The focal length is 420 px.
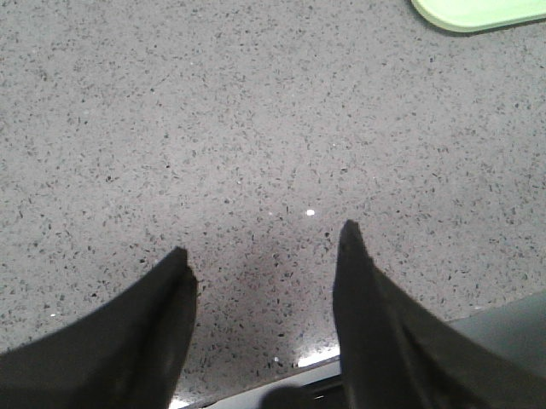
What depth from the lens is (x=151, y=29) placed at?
10.98 inches

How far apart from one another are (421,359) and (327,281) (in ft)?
0.516

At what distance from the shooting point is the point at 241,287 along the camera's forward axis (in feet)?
0.737

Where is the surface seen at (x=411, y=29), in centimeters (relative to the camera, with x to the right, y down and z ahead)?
(9.6, -10.9, 29.3)

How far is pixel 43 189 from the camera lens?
0.776 feet

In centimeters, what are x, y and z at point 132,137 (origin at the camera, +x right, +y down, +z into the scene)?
(-8.4, -2.9, 25.1)

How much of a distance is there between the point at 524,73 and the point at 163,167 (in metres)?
0.246

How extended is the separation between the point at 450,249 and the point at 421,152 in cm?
6.1

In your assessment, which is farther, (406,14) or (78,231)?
(406,14)

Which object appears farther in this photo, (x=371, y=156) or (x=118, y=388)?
(x=371, y=156)

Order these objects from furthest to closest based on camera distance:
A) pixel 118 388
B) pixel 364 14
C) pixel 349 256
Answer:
pixel 364 14 > pixel 349 256 > pixel 118 388

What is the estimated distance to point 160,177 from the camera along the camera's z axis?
24.3 centimetres

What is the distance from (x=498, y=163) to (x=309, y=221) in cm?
12.5

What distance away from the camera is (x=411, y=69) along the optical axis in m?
0.281

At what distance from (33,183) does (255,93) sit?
14.0 centimetres

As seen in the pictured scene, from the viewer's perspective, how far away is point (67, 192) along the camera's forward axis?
0.237 meters

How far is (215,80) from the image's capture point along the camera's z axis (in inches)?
10.57

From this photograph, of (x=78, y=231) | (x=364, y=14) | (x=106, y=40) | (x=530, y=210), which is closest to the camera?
(x=78, y=231)

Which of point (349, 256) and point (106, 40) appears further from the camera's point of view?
point (106, 40)

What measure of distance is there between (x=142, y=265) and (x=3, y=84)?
0.475 ft

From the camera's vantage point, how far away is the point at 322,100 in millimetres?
268

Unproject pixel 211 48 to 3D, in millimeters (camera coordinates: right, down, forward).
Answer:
(-41, -91, 277)

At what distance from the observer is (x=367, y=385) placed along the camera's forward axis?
94 millimetres
